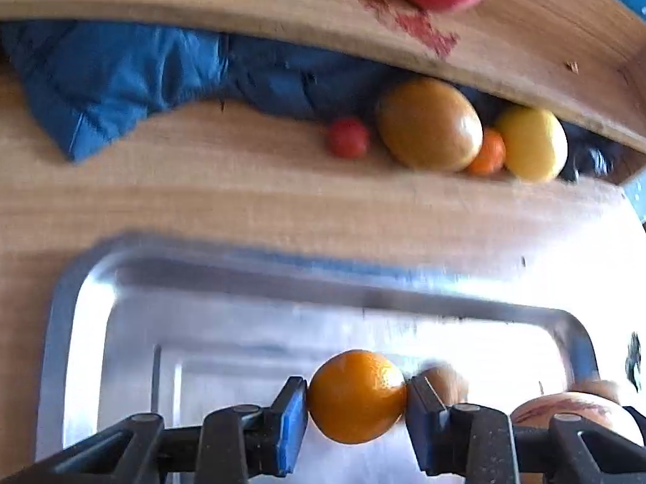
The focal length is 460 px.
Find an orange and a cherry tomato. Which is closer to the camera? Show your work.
Orange: at (356, 395), depth: about 14.4 cm
Cherry tomato: at (348, 137), depth: about 25.8 cm
Comparison: 14.4 < 25.8
Closer: orange
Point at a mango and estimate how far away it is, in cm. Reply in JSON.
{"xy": [429, 124], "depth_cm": 25.5}
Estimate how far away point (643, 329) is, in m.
0.33
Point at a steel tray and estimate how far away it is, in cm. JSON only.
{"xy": [72, 319], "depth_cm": 15.3}
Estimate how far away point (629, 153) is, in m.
0.39
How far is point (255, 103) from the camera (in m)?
0.25
